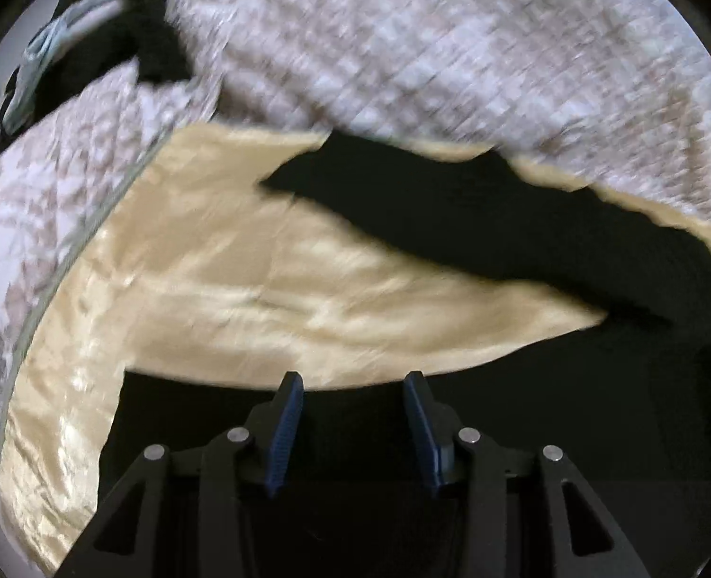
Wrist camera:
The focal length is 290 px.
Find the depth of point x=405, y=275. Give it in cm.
17.9 cm
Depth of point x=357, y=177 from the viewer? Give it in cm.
23.2 cm
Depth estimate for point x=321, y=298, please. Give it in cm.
16.3 cm
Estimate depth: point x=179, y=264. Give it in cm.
17.1 cm
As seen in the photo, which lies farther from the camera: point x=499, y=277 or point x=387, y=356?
Point x=499, y=277
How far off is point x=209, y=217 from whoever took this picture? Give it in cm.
20.4 cm
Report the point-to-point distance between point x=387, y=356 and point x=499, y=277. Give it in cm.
8.8 cm
